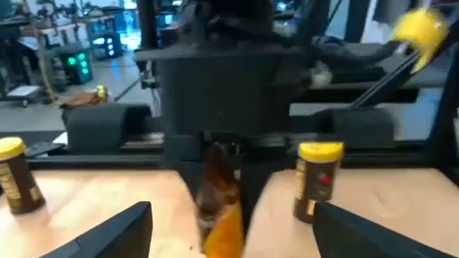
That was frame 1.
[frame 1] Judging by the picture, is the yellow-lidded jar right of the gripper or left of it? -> left
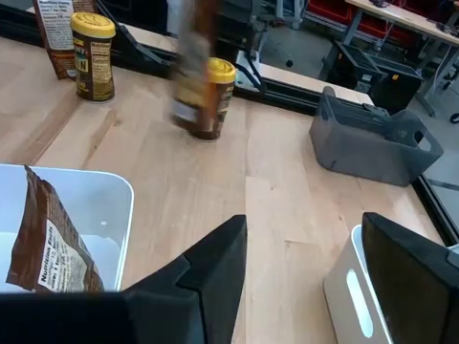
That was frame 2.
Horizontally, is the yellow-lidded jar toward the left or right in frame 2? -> left
